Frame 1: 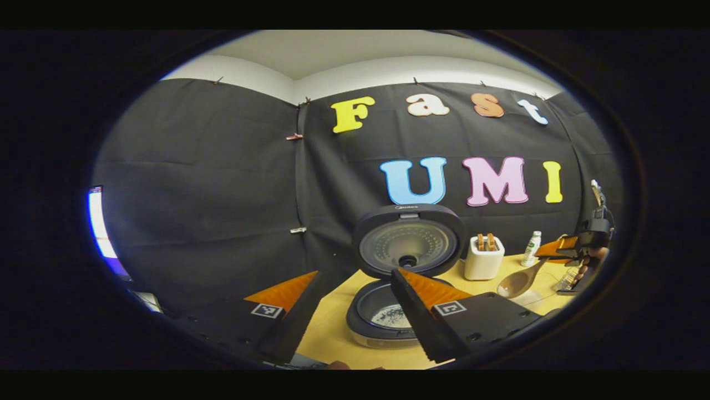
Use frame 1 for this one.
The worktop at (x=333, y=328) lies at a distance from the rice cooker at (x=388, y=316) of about 19 cm.
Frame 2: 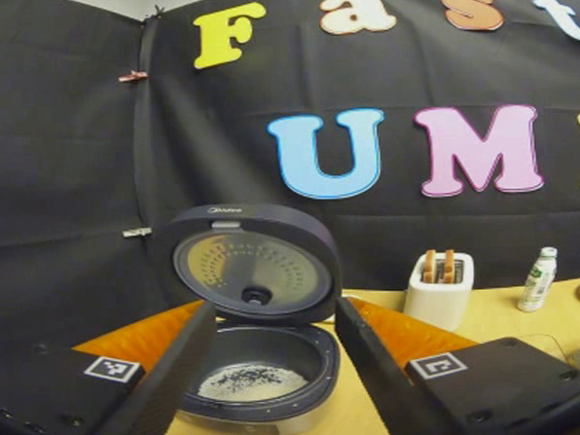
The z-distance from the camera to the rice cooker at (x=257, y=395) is 39 cm.
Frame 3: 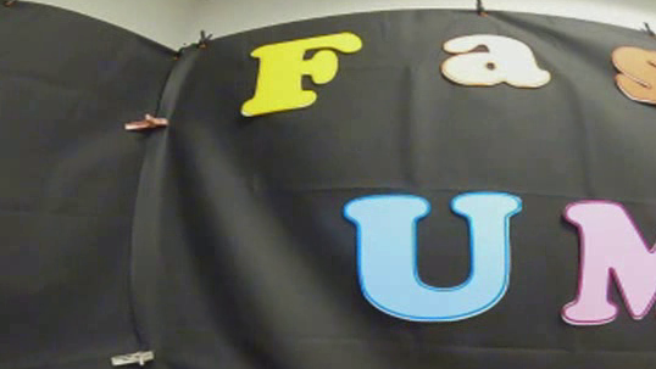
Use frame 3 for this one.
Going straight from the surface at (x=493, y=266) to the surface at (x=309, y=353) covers 43 cm.
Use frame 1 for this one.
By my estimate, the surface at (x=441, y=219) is 28 cm from the camera.
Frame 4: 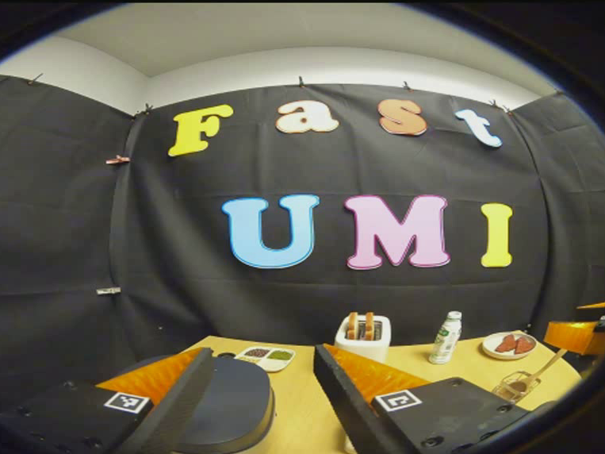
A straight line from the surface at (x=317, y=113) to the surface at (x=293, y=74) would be 36 cm long.
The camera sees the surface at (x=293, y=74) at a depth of 100 cm.
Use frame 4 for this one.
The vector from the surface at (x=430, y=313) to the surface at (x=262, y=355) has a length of 60 cm.
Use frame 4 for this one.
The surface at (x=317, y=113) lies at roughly 89 cm from the camera.
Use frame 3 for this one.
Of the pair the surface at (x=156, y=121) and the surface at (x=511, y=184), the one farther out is the surface at (x=156, y=121).
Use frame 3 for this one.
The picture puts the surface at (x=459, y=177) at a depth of 73 cm.
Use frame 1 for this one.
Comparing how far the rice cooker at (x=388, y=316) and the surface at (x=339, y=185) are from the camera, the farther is the surface at (x=339, y=185).
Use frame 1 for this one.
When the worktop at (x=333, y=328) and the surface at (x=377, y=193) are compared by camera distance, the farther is the surface at (x=377, y=193).
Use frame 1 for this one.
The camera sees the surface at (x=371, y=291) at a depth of 35 cm.
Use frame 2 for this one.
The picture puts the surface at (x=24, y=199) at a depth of 68 cm.
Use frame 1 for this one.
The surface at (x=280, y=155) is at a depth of 97 cm.
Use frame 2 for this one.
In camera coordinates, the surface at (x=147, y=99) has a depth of 101 cm.
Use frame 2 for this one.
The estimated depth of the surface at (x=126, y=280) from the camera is 103 cm.
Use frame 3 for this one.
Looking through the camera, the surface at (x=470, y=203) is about 71 cm away.
